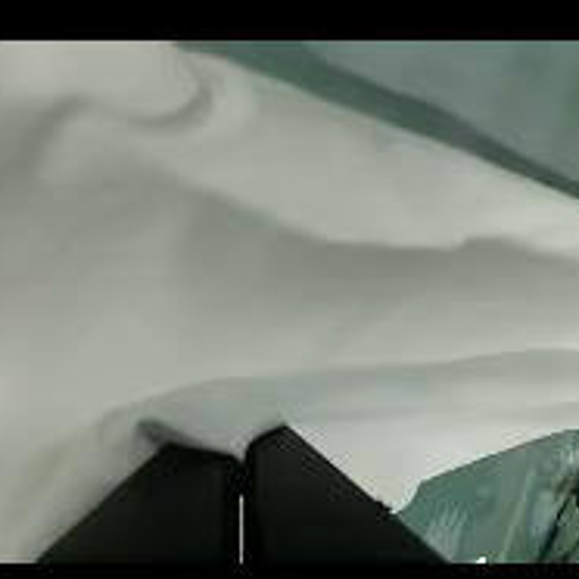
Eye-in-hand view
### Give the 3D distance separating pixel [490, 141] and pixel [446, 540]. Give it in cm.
29.9

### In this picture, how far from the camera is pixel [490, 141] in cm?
34.0

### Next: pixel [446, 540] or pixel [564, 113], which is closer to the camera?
pixel [564, 113]

